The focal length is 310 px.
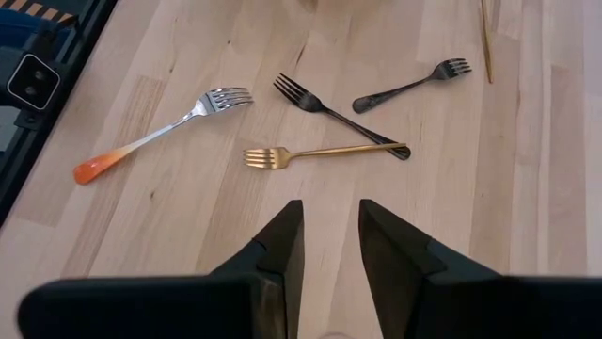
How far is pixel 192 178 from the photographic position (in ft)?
1.06

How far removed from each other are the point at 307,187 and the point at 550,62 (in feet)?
1.27

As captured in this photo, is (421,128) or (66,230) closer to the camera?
(66,230)

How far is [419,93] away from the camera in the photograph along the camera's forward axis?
381mm

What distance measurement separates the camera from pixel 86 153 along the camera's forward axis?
0.32 m

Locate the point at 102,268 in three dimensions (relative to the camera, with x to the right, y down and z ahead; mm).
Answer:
(-190, 95, 293)

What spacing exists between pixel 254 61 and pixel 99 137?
0.630 ft

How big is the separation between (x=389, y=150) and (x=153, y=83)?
0.28 metres

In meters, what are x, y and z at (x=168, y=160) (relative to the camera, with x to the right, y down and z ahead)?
(-0.140, -0.011, 0.327)

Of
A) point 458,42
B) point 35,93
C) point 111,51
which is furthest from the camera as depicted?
point 458,42

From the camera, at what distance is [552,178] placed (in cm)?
37.1

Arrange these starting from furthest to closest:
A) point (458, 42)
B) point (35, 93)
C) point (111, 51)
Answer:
point (458, 42)
point (111, 51)
point (35, 93)

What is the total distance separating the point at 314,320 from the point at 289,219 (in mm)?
252

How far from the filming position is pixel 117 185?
1.031 feet

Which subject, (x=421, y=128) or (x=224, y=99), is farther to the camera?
(x=421, y=128)

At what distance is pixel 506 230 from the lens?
1.139 ft

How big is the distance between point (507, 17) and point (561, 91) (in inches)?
5.03

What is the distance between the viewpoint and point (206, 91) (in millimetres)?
351

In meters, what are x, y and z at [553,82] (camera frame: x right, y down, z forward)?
(0.346, -0.120, 0.409)

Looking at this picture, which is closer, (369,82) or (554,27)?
(369,82)

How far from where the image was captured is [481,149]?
371 millimetres

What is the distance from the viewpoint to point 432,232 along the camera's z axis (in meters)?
0.34

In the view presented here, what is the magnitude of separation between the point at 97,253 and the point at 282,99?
25.1cm
